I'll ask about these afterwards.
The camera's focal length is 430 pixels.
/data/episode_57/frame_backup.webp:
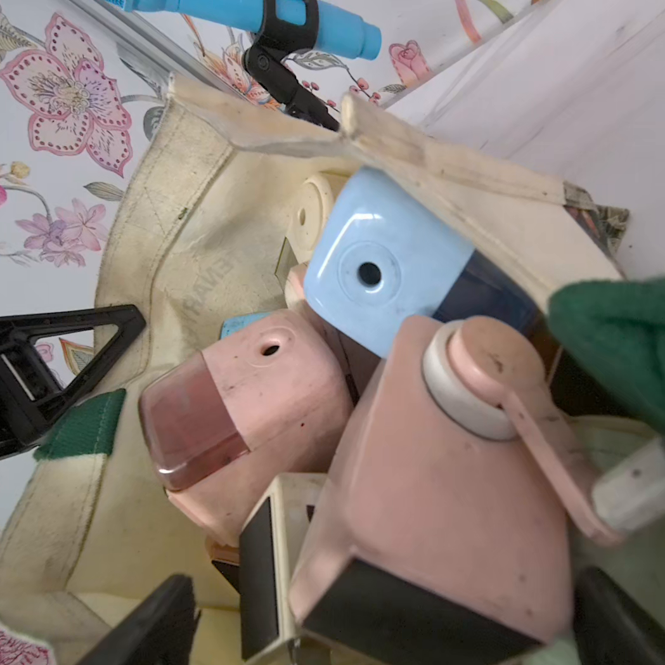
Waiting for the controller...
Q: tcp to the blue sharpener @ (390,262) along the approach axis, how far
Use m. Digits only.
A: 0.079
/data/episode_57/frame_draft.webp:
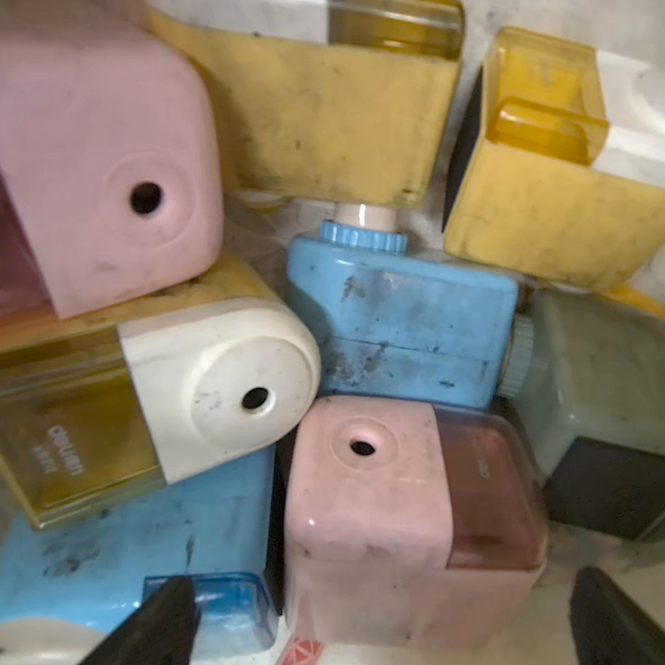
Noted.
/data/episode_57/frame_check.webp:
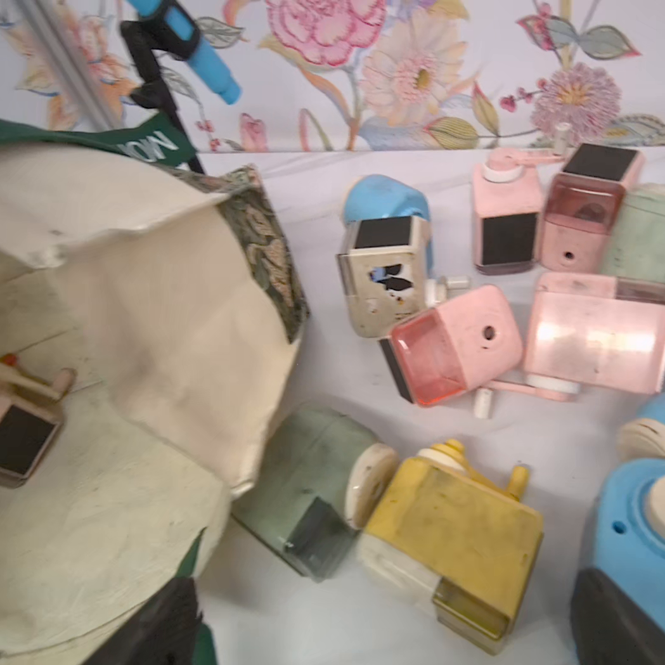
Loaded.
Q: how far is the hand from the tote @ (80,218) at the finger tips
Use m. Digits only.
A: 0.183
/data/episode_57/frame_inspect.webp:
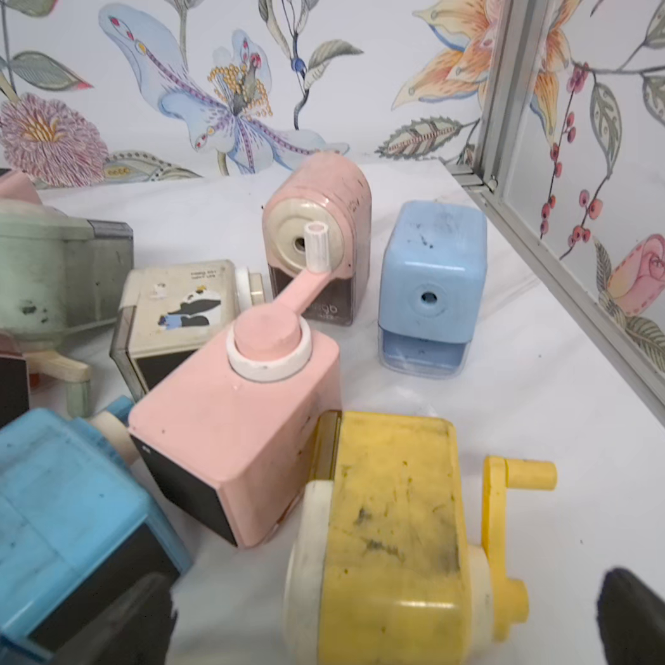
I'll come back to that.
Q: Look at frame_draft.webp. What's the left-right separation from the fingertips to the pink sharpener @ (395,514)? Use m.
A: right: 0.005
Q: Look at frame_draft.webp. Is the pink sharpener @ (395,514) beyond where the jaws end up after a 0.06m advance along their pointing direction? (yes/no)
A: no
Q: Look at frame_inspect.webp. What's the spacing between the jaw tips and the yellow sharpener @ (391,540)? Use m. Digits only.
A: 0.049
